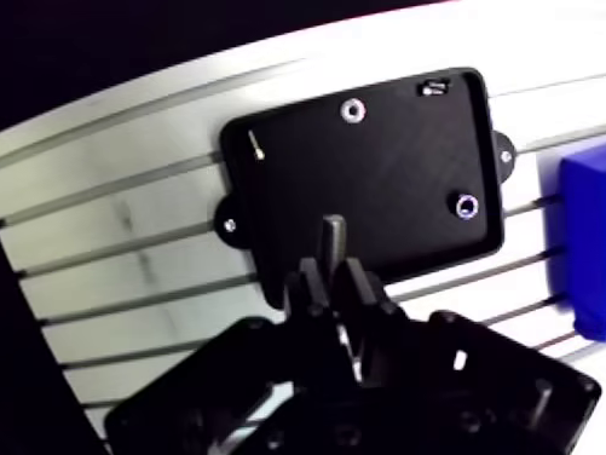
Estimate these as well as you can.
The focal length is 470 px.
Would you say the spot at pixel [157, 350] sits under 20cm away from the camera? (yes/no)
Answer: No.
Distance of the spot at pixel [157, 350] relative to the thin pin @ [255, 143], in centimeters? Roughly is fine. Reply in plain English.
Answer: About 20cm apart.
How far back from the lens is the thin pin @ [255, 143], in centimeters? Roughly is fine. Reply in plain English.
Answer: That's 32cm.
